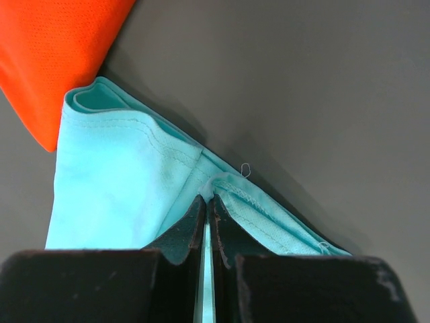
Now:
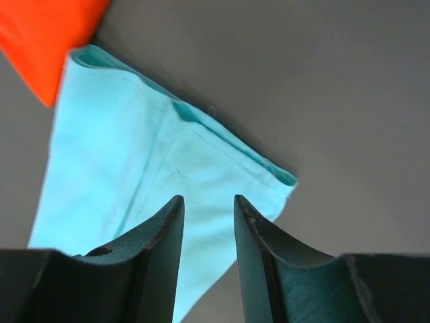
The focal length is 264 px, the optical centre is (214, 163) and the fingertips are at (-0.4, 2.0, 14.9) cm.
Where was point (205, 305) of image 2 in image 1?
out of view
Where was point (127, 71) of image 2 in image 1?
[138, 111]
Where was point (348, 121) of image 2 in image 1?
out of view
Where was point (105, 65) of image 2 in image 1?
[111, 105]
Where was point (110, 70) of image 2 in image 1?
[116, 112]
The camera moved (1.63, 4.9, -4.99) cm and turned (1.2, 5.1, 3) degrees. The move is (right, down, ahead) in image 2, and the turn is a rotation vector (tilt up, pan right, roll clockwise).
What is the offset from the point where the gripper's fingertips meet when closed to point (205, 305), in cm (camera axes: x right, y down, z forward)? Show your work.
Same point in image 1: out of view, so can't triangulate
Depth ≈ 30.4 cm
Right of the camera ≈ -1.0 cm
Down from the camera ≈ 16.5 cm
Offset = (right, down, depth) - fingertips = (-1.0, 16.5, 30.4) - (-0.4, 2.0, 14.9) = (-0.6, 14.5, 15.5) cm
Between the fingers? no
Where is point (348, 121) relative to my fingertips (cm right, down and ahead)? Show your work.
Same point in image 1: out of view, so can't triangulate
Depth ≈ 18.5 cm
Right of the camera = (x - centre x) · depth / focal length = (348 - 214) · 18.5 / 264 = 9.4 cm
Down from the camera = (y - centre y) · depth / focal length = (121 - 163) · 18.5 / 264 = -2.9 cm
Offset = (right, down, depth) - fingertips = (9.4, -2.9, 18.5) - (-0.4, 2.0, 14.9) = (9.8, -4.9, 3.6) cm
Between the fingers? no
